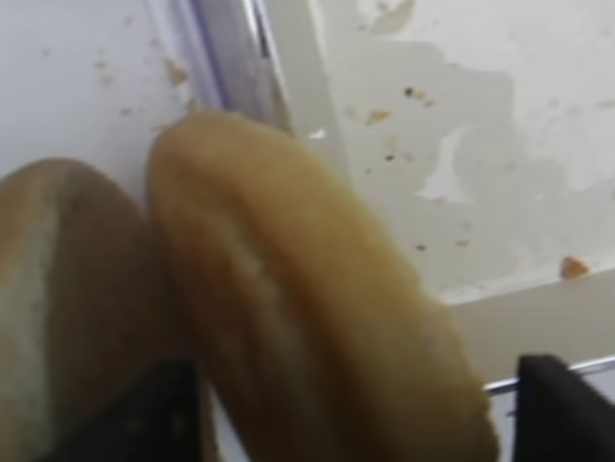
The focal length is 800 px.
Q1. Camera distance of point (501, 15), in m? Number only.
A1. 0.168

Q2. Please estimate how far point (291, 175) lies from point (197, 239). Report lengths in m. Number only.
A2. 0.023

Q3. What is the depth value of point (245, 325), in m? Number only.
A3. 0.119

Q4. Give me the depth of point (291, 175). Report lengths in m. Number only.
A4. 0.110

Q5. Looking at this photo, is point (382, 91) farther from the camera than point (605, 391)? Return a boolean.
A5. False

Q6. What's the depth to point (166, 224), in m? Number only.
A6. 0.139

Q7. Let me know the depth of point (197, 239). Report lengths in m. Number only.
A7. 0.125

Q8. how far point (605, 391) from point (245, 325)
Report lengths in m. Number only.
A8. 0.125

